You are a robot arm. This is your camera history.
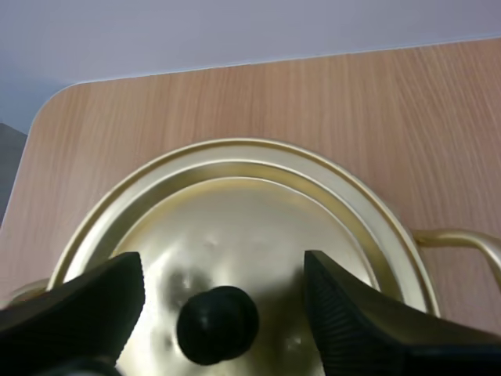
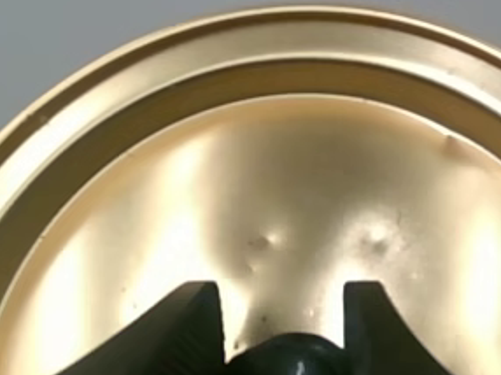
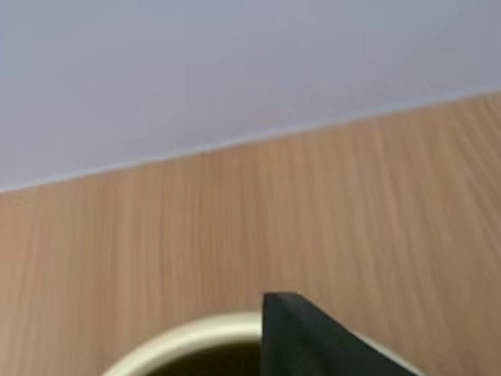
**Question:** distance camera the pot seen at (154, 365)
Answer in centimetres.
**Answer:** 24.7 cm

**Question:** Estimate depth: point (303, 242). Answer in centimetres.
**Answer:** 33.7 cm

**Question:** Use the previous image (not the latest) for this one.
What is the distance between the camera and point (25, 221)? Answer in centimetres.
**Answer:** 16.2 cm

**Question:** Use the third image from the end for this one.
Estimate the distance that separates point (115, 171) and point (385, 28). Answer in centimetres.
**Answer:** 23.6 cm

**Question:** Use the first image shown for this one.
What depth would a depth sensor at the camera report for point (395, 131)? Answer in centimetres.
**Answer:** 21.5 cm

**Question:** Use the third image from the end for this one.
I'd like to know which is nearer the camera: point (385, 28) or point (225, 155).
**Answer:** point (225, 155)

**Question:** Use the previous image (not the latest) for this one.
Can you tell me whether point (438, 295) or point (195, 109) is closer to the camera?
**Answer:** point (438, 295)

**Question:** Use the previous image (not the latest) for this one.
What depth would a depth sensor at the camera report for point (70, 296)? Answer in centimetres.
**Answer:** 16.1 cm

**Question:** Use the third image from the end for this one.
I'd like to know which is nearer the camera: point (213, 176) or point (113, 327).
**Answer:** point (113, 327)

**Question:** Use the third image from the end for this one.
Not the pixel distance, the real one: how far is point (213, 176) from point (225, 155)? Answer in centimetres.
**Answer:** 1.2 cm

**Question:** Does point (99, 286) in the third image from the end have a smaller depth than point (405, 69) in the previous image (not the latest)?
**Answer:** yes

